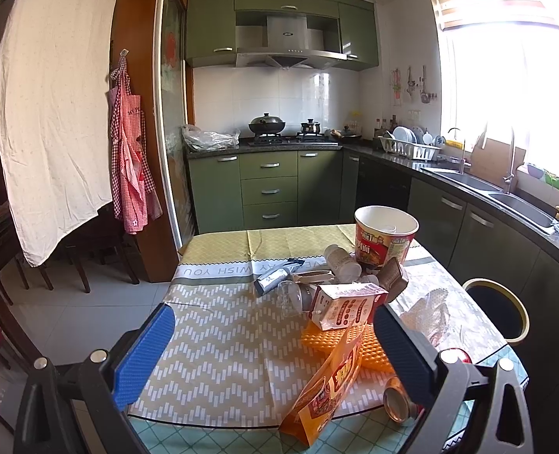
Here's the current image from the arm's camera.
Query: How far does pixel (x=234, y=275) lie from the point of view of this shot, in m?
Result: About 0.460 m
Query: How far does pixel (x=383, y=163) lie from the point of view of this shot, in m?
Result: About 1.378 m
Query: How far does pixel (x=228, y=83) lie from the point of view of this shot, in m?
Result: About 1.972 m
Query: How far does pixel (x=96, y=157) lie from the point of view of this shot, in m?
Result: About 0.882 m
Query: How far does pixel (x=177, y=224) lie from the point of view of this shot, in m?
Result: About 1.429 m
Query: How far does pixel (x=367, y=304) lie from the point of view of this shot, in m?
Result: About 0.312 m
